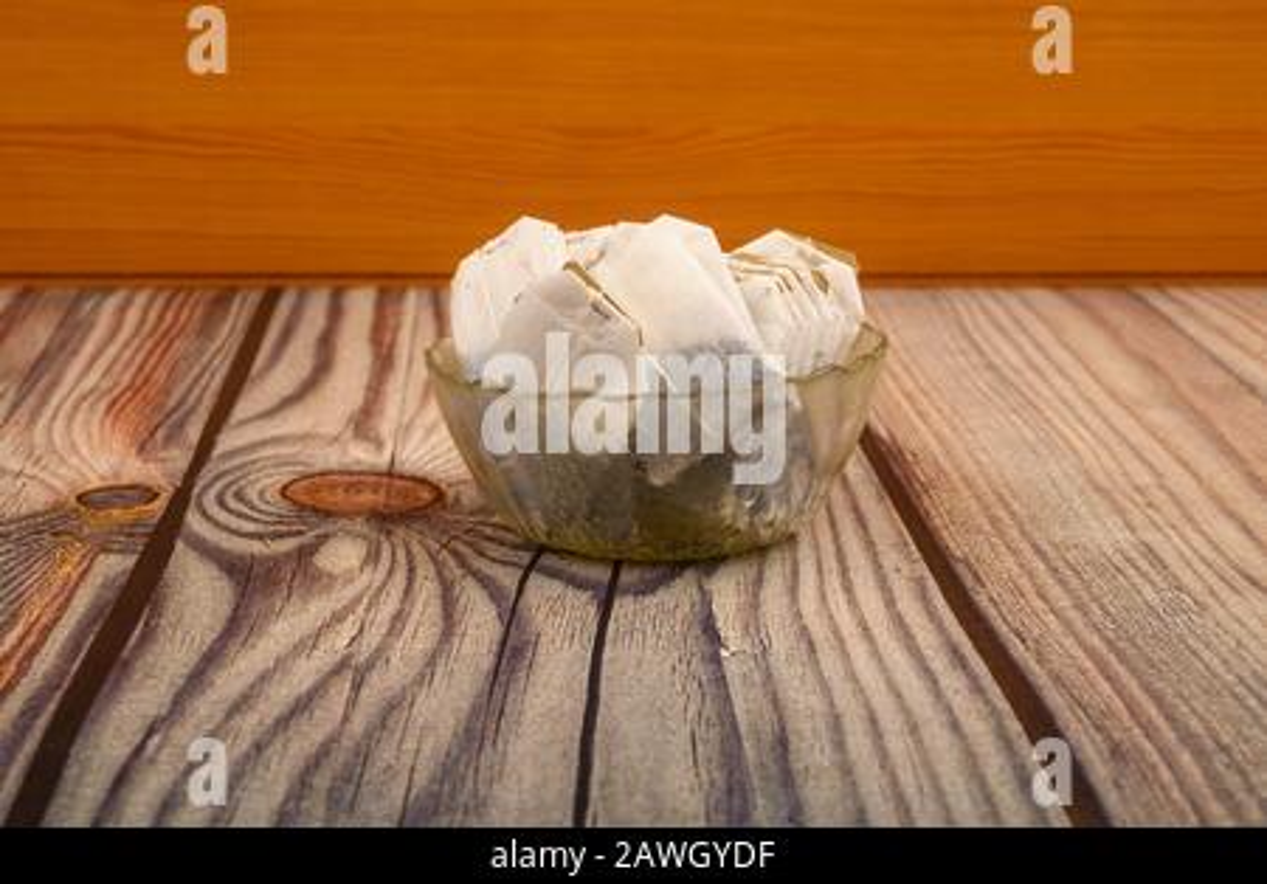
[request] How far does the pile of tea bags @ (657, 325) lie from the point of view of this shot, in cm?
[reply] around 95.4 cm
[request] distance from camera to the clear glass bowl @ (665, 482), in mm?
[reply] around 959 mm
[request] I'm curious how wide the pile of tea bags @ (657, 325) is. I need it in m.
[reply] around 0.118 m
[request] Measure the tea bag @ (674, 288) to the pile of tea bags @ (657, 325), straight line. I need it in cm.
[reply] around 1.1 cm
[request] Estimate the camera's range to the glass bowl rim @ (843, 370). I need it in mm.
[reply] around 976 mm
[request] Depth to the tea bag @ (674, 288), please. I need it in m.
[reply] around 0.954 m
